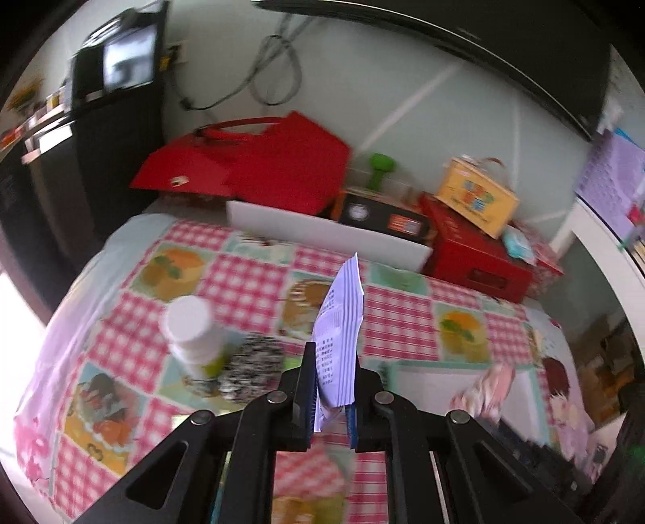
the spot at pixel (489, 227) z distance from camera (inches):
20.9
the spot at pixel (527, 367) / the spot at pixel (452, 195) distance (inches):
18.1
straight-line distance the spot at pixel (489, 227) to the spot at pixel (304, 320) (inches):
20.8
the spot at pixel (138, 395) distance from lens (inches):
8.3
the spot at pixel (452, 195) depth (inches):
22.3
